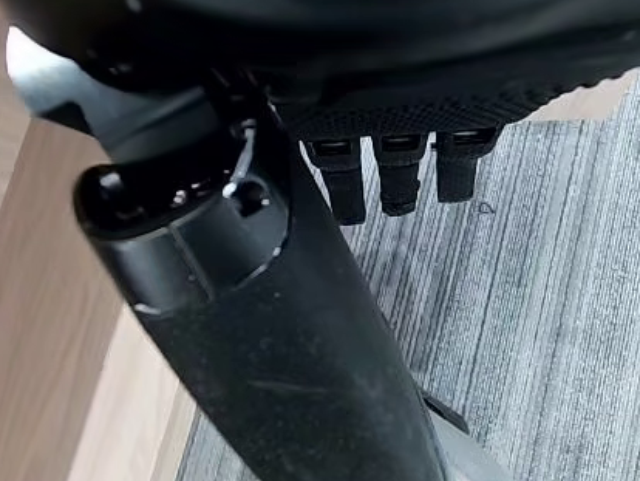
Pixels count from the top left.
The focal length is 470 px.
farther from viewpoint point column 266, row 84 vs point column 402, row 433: point column 402, row 433
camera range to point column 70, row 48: 2.5 in
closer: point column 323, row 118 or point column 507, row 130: point column 323, row 118
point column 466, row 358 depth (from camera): 21.4 in
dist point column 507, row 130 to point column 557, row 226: 5.4 in
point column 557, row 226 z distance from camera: 21.7 in
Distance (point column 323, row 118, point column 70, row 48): 1.4 in
